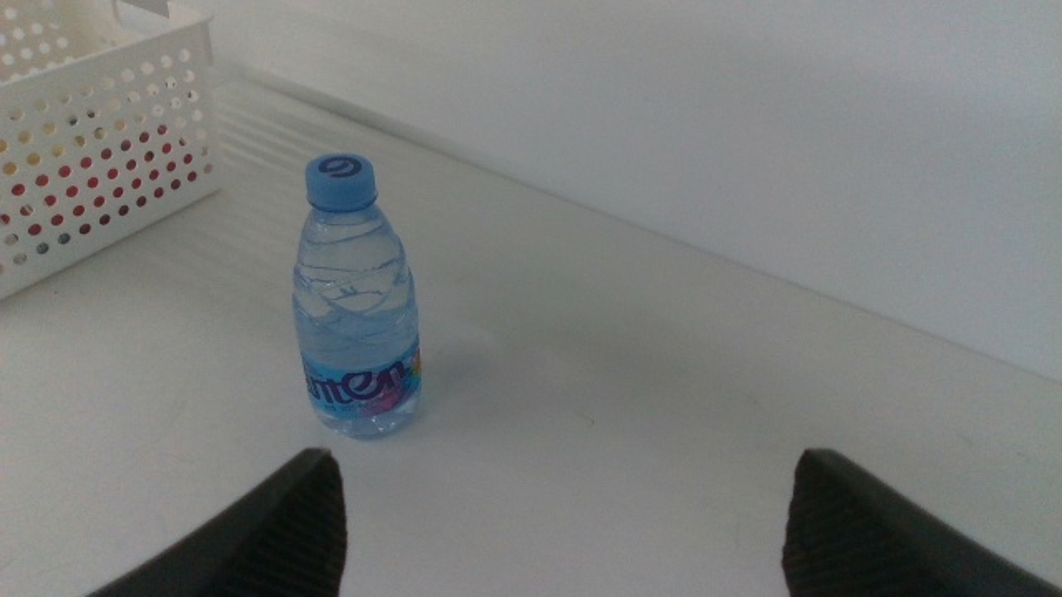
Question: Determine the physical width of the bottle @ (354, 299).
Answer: Around 6.2 centimetres.

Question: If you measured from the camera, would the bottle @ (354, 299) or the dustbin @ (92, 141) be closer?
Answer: The bottle.

